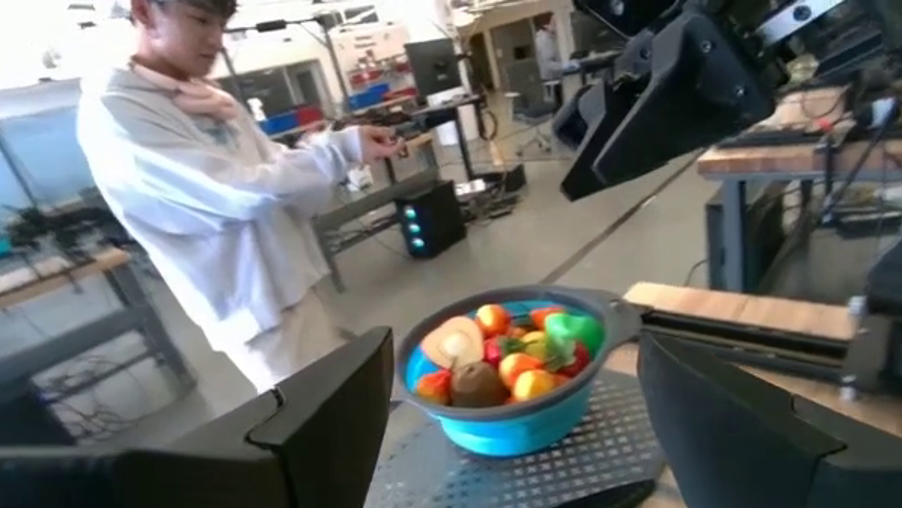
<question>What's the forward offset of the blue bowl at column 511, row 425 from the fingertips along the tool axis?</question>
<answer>21.3 cm</answer>
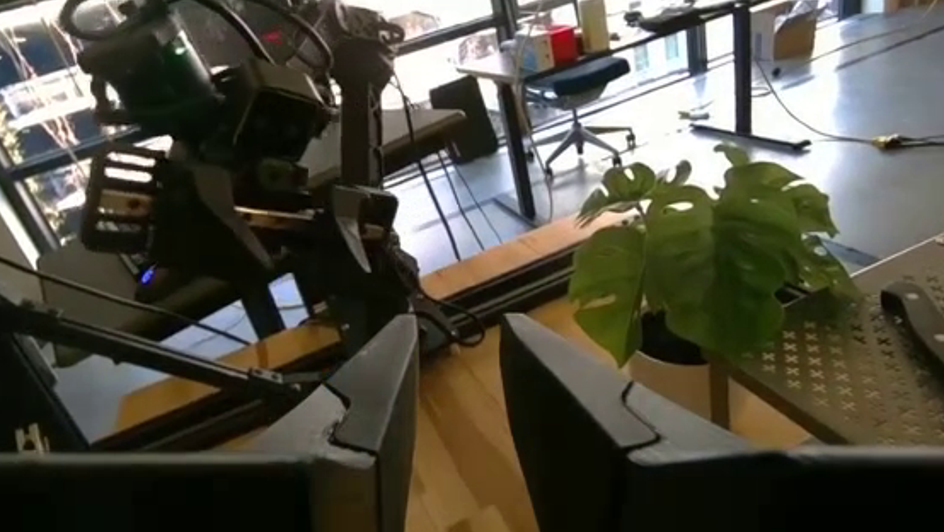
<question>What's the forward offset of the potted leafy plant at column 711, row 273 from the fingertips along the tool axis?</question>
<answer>20.6 cm</answer>
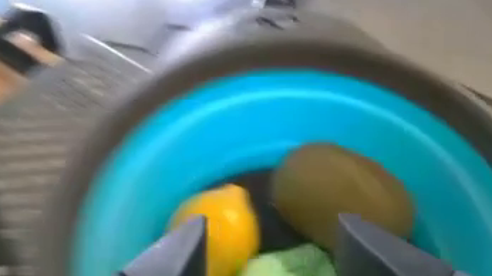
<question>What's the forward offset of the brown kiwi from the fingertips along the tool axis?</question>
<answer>10.1 cm</answer>
